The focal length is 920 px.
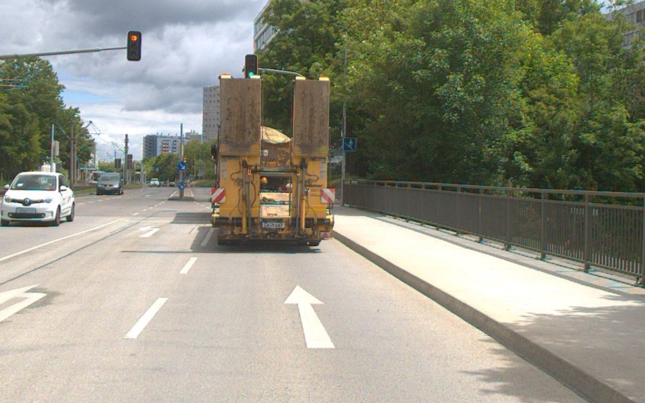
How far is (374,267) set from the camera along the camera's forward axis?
648 inches

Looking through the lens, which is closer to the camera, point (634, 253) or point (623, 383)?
point (623, 383)

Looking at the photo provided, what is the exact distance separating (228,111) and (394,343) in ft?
34.2

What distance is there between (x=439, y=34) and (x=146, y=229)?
1399cm

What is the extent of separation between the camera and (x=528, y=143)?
1439 inches

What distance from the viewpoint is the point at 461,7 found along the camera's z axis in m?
35.0

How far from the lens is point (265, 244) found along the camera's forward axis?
838 inches

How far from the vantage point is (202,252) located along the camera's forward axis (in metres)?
18.9

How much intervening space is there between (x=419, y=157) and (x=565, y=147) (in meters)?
5.94

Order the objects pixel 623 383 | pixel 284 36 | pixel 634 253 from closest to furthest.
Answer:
1. pixel 623 383
2. pixel 634 253
3. pixel 284 36

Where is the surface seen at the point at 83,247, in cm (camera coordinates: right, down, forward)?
(-509, 94, 1964)

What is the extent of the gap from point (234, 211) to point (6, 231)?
9156mm

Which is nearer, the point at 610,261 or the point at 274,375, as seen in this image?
the point at 274,375

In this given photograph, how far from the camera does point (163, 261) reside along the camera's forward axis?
16.8m

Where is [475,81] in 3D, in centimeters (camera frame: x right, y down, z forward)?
(559, -420, 3379)

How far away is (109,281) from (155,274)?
4.13 feet

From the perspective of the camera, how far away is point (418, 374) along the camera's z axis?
7.39 metres

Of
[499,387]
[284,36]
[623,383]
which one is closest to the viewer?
[623,383]

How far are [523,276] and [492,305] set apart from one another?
3498 mm

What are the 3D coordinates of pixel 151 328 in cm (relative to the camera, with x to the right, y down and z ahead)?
(-175, 124, 946)

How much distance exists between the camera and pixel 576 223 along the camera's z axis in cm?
1523

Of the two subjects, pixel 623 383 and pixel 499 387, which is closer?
pixel 623 383

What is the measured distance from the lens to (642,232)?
12.7 m
